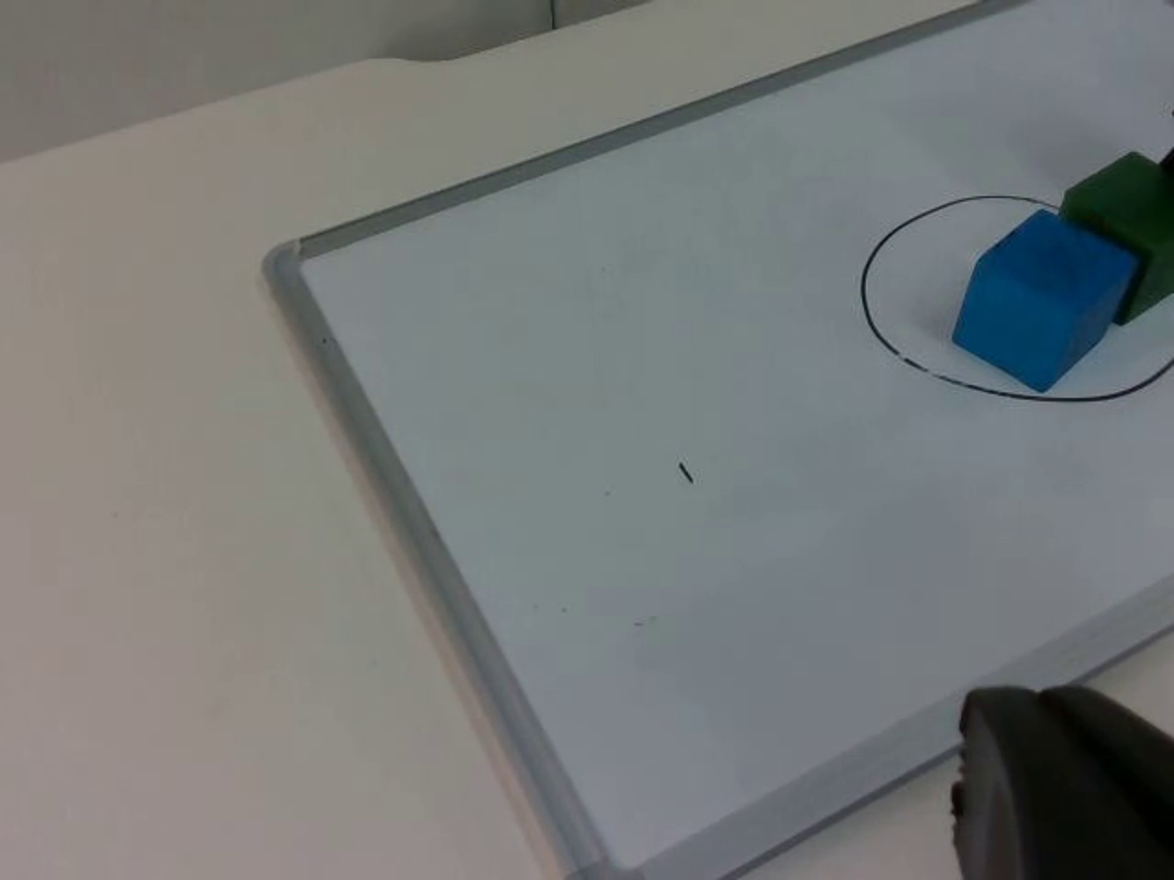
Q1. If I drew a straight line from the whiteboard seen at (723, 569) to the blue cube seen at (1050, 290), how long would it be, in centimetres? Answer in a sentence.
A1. The Euclidean distance from the whiteboard seen at (723, 569) to the blue cube seen at (1050, 290) measures 18.1 cm.

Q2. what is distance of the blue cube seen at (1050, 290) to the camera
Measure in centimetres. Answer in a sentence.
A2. The range from the camera to the blue cube seen at (1050, 290) is 47.5 cm.

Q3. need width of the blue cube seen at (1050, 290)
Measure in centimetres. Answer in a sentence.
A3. The estimated width of the blue cube seen at (1050, 290) is 6.6 cm.

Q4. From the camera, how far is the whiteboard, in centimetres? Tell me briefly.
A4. The whiteboard is at a depth of 45.5 cm.

